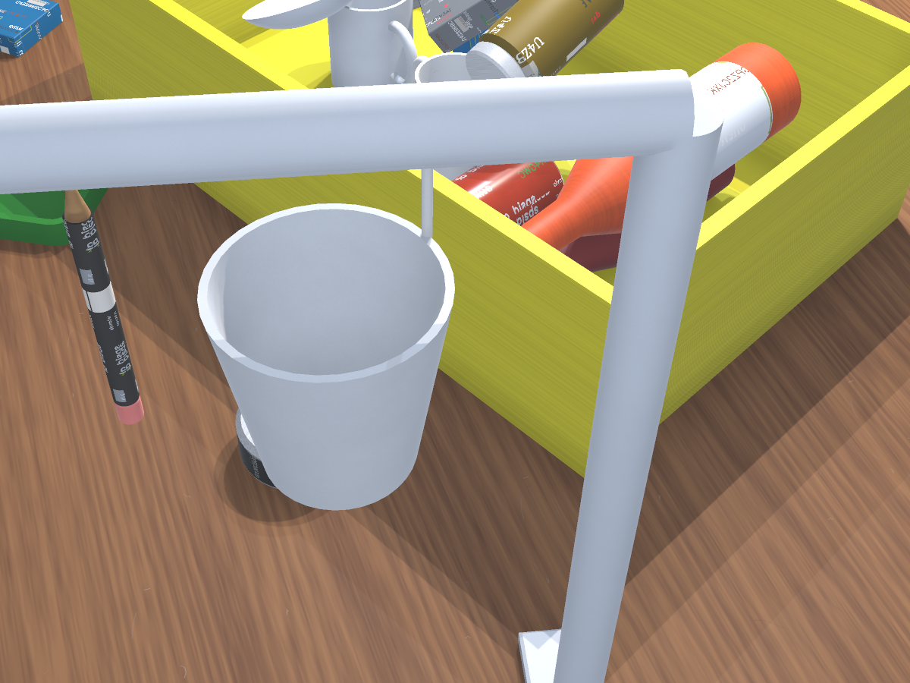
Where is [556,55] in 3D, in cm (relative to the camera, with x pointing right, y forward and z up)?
(8.0, 97.3, 22.4)

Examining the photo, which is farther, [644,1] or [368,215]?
[644,1]

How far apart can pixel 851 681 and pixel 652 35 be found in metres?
0.616

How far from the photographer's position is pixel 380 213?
41.7cm

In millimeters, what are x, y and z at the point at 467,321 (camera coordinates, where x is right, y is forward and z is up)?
(9, 864, 14)

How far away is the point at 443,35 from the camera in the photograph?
108.0cm

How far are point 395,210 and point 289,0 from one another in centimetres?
34.1

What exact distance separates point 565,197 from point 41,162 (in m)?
0.567

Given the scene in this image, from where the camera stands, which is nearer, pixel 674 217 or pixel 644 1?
pixel 674 217

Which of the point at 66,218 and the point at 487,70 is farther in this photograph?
the point at 487,70

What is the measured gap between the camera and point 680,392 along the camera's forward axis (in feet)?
2.924

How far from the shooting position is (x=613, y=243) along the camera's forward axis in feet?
3.147

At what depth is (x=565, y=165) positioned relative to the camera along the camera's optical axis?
109.1 centimetres

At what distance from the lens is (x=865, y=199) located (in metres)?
0.966

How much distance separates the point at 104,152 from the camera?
358 mm

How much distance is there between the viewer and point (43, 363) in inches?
36.43

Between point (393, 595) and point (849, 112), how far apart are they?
458 millimetres
